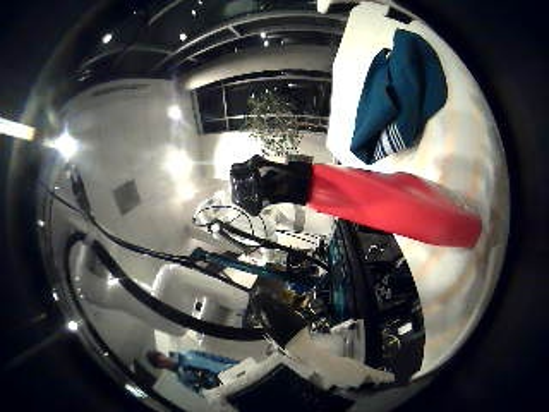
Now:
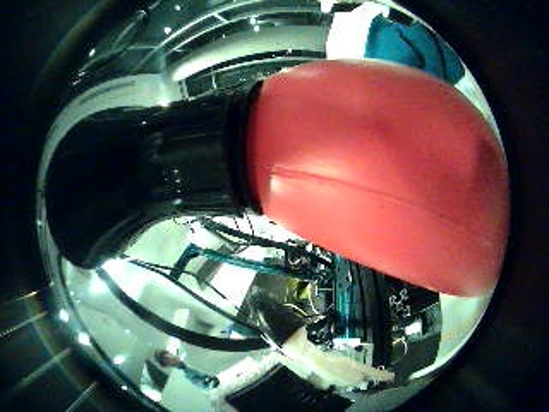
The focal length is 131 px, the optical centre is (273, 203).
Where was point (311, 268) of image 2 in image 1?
[310, 275]
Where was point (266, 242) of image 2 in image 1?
[273, 246]
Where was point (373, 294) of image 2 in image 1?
[362, 284]
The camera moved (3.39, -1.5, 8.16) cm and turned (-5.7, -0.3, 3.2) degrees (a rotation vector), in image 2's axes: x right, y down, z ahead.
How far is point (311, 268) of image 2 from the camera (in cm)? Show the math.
Match in image 1: (310, 275)
Lens distortion: too large to triangulate
Depth ≈ 58.0 cm
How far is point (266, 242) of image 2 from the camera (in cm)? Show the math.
Match in image 1: (273, 246)
Lens distortion: small
Without the rotation = (273, 246) rotated by (5.7, 0.3, -3.2) degrees = (276, 232)
Shift in x = 276 - 266 = 10 px
Pixels from centre = 276 - 273 = 3 px
Depth = (focal length * move right - pixels from centre * move ahead) / shift = (131 * 3.39 - 3 * 8.16) / 10 = (444.09 - 24.48) / 10 = 419.61 / 10 = 42.0 cm
